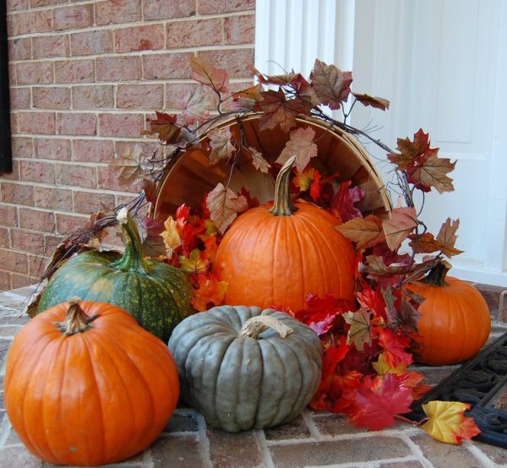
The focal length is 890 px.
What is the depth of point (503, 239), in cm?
205.4
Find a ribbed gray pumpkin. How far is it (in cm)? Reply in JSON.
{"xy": [247, 365], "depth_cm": 139.8}
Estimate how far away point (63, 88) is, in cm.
265.3
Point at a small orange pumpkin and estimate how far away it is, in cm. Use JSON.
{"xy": [89, 385], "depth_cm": 130.5}
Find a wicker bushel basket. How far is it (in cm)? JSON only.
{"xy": [262, 184], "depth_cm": 189.4}
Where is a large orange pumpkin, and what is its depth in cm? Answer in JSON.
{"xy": [284, 253], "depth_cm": 164.7}
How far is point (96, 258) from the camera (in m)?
1.65
